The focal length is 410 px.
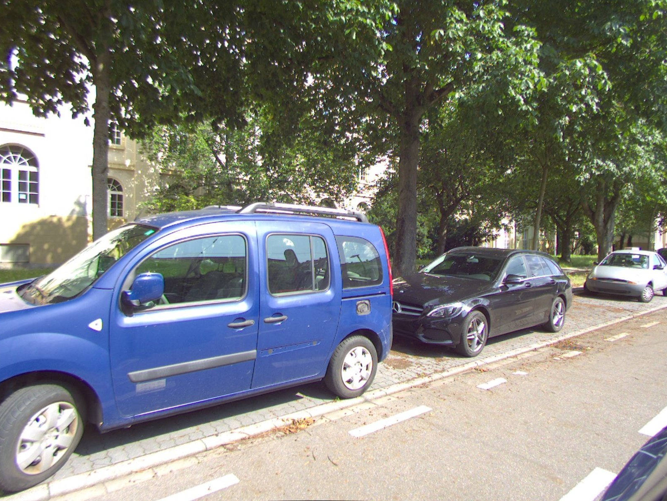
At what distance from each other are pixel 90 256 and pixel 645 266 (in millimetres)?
15453

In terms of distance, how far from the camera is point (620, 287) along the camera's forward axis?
12.1 m

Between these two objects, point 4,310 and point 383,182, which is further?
point 383,182

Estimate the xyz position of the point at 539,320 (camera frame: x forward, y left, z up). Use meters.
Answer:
(7.43, -3.62, -1.19)

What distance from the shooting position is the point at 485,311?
619cm

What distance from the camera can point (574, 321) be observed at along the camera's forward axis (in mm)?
8687

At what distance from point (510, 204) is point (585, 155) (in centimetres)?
1400

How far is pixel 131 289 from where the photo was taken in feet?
9.18

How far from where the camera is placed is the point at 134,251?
289 cm

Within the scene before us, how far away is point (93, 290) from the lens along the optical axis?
270cm

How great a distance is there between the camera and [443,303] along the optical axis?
580cm

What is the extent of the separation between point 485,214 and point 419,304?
25.8 metres

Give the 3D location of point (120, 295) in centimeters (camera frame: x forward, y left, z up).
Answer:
(273, 143, -29)

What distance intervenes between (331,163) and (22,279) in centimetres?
1493

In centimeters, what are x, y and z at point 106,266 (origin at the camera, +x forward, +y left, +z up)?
(282, 157, -11)

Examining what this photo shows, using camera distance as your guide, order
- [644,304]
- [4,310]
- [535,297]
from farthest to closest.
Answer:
[644,304] → [535,297] → [4,310]

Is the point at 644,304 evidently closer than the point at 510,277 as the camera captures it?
No

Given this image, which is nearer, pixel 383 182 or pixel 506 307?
pixel 506 307

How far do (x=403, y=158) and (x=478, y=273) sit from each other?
435cm

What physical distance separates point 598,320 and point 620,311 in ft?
5.92

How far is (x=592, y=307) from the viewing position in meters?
10.5

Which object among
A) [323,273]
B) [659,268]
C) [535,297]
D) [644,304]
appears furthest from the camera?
[659,268]

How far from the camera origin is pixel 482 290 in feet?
19.7
